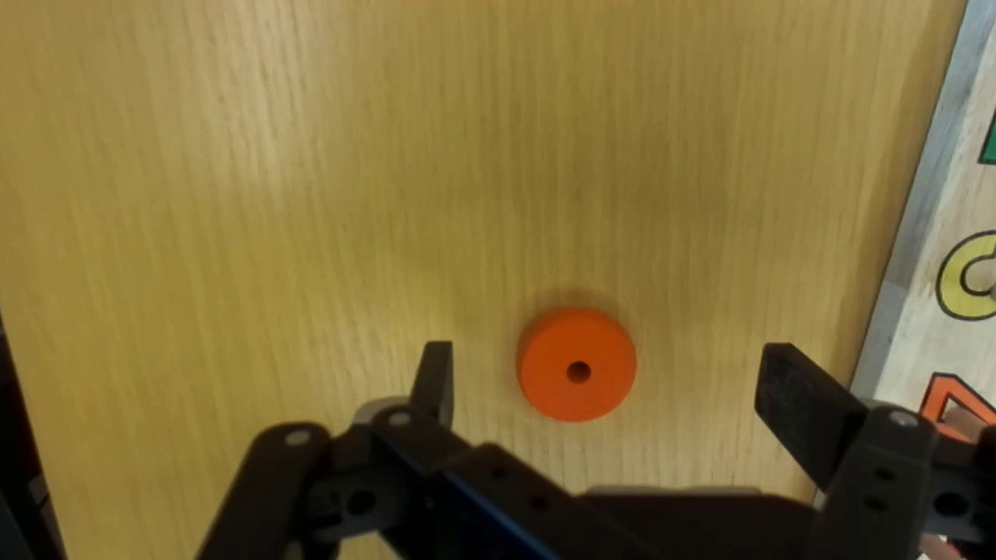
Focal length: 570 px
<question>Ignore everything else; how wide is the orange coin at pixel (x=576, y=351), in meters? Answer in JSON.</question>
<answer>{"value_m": 0.036}</answer>
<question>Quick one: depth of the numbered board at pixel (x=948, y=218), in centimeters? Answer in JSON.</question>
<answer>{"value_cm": 16.1}</answer>
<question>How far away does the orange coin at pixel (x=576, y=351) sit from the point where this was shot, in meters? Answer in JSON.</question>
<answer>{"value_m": 0.173}</answer>
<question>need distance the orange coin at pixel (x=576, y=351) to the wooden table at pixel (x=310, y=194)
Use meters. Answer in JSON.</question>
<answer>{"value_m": 0.092}</answer>
